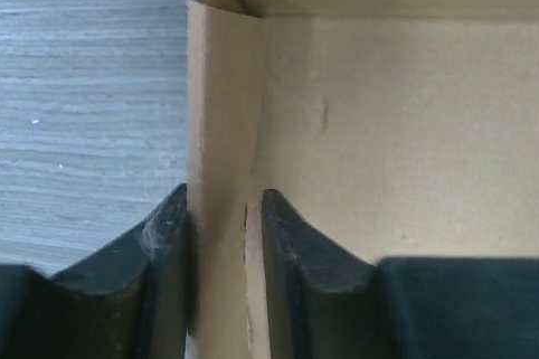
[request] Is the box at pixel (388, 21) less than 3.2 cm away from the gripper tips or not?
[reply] No
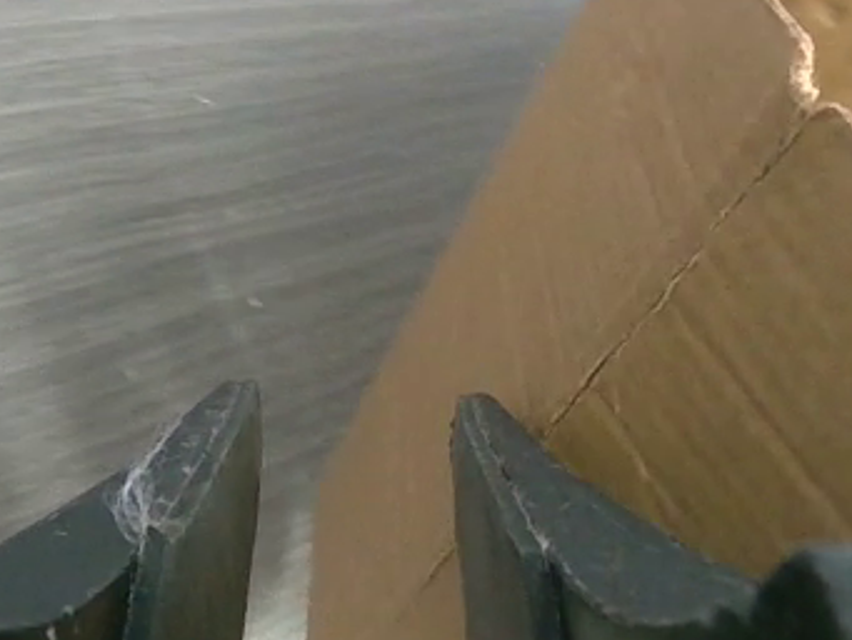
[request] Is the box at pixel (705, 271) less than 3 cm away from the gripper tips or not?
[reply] No
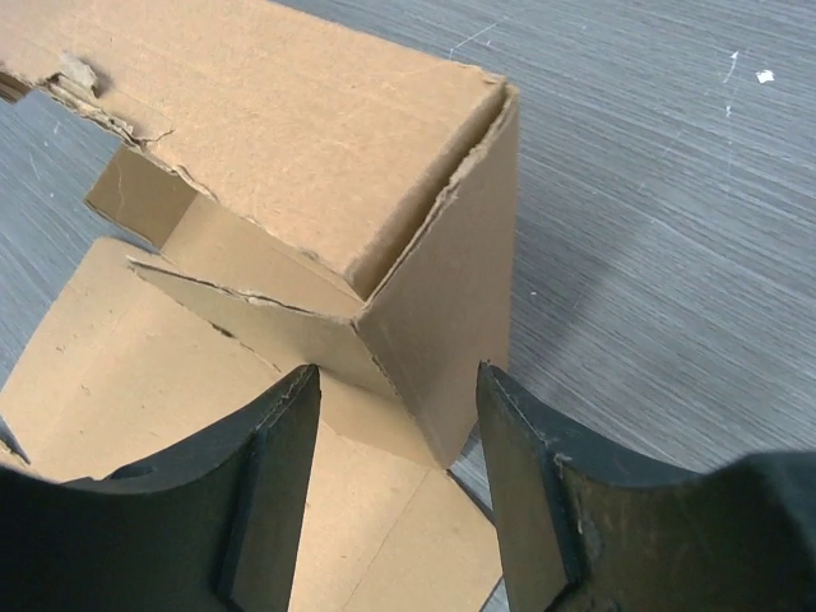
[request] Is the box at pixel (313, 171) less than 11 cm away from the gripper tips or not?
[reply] Yes
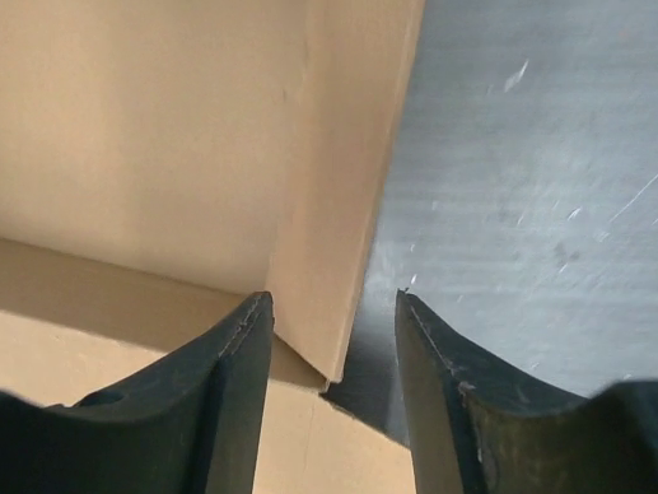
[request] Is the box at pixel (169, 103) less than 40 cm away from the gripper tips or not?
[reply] Yes
